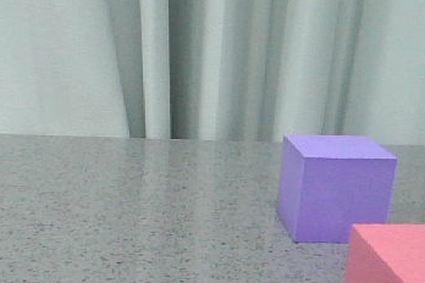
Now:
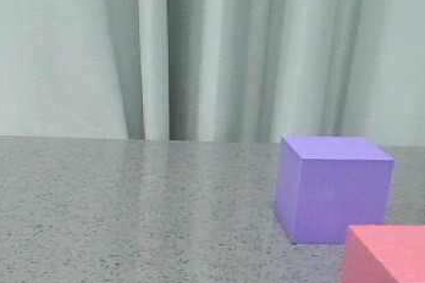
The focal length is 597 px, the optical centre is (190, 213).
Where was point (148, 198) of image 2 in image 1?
[149, 197]
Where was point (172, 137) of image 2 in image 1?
[174, 135]
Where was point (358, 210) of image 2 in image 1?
[361, 209]
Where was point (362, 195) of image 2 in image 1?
[364, 194]
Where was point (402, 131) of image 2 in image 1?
[404, 130]
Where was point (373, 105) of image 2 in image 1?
[375, 104]
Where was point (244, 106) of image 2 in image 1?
[246, 105]
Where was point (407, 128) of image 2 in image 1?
[409, 127]
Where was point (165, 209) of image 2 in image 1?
[167, 208]
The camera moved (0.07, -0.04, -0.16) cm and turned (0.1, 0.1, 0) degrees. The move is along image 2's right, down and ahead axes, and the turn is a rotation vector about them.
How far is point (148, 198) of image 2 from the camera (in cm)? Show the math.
Same point in image 1: (149, 197)
Lens distortion: small
Without the rotation = (149, 197) rotated by (-0.1, -0.1, 0) degrees = (148, 198)
Parallax in x = 148 - 148 = 0 px, too small to triangulate
Depth ~ 47.5 cm
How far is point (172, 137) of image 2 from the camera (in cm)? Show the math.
Same point in image 1: (174, 135)
Lens distortion: small
Without the rotation = (174, 135) rotated by (-0.1, -0.1, 0) degrees = (173, 136)
Parallax in x = 173 - 172 = 1 px, too small to triangulate
Depth ~ 68.6 cm
